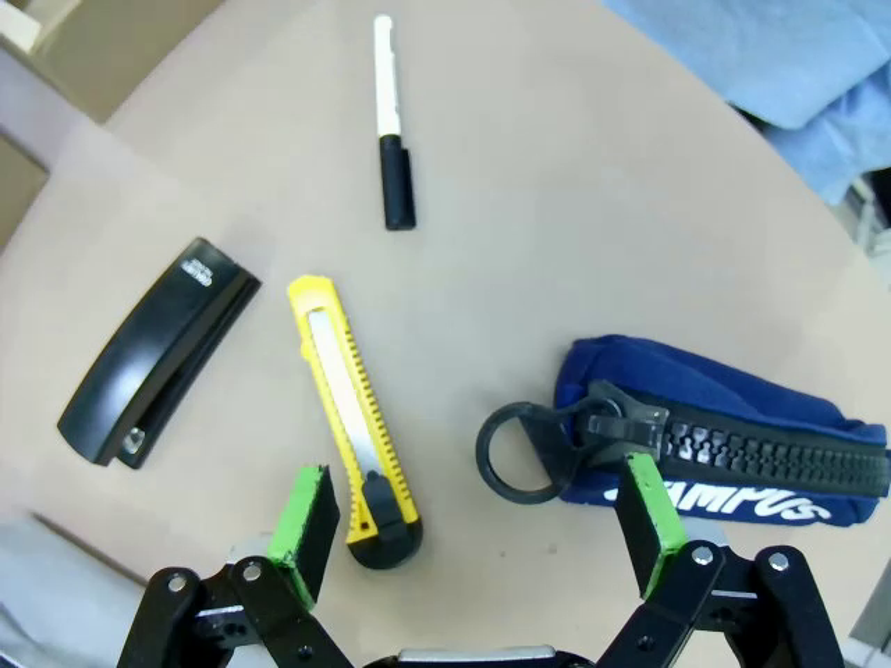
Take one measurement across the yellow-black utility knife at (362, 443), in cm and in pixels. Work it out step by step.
Actual span ≈ 14.4 cm
Edges: (323, 277), (392, 567)
Span in the image = √((392 - 323)² + (567 - 277)²) = 298 px
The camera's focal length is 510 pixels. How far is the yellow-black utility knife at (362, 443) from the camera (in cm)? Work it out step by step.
Depth = focal length × actual span / span in the image = 510 × 14.4 / 298 = 24.6 cm
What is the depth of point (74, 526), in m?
0.215
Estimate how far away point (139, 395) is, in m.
0.191
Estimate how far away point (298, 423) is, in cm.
23.7
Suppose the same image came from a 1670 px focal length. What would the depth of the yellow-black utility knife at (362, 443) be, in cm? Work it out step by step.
Depth = focal length × actual span / span in the image = 1670 × 14.4 / 298 = 80.7 cm
